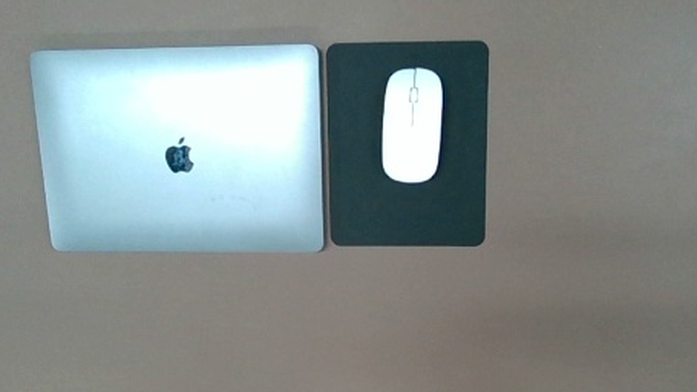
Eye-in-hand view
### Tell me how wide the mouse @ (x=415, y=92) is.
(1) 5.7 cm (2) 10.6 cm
(1) 5.7 cm

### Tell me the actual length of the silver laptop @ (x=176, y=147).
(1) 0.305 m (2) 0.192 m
(1) 0.305 m

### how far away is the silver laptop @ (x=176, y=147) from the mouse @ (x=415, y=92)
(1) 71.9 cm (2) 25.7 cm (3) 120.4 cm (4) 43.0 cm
(2) 25.7 cm

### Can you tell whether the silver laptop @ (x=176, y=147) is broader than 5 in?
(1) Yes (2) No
(1) Yes

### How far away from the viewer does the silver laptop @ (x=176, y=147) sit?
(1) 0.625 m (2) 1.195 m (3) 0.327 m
(1) 0.625 m

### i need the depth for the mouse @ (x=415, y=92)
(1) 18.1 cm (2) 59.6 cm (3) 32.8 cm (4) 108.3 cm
(2) 59.6 cm

